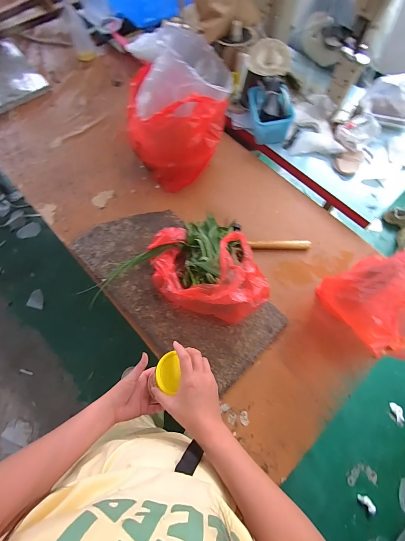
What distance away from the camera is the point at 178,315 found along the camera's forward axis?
2.301 ft

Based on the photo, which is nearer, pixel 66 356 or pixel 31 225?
pixel 66 356

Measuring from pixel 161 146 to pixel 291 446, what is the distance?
83.5cm

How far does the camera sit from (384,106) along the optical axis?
90.4cm

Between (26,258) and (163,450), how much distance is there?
61.52 inches

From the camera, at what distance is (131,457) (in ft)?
1.191

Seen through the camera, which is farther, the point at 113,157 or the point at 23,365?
the point at 23,365

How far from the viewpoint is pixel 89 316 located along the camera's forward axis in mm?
1434

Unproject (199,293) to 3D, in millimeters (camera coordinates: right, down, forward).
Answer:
(-7, 54, 607)

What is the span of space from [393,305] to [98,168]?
95.1 cm

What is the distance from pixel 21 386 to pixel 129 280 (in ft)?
3.436

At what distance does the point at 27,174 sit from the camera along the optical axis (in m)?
0.878

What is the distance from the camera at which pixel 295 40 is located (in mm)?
1046

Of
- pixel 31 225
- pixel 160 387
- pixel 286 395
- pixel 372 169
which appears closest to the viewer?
pixel 160 387

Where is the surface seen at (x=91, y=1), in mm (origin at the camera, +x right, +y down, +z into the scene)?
(-488, -1178, 1148)

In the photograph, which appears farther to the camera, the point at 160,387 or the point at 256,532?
the point at 160,387

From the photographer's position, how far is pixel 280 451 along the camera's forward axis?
600mm

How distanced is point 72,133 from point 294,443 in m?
1.198

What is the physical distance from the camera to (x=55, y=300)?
1.450m

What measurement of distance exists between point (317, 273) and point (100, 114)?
0.986 metres

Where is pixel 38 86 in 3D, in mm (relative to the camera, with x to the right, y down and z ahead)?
(-649, -727, 1036)

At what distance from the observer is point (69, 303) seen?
1441 millimetres

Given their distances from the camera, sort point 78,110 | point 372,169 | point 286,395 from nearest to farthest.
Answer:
1. point 286,395
2. point 372,169
3. point 78,110
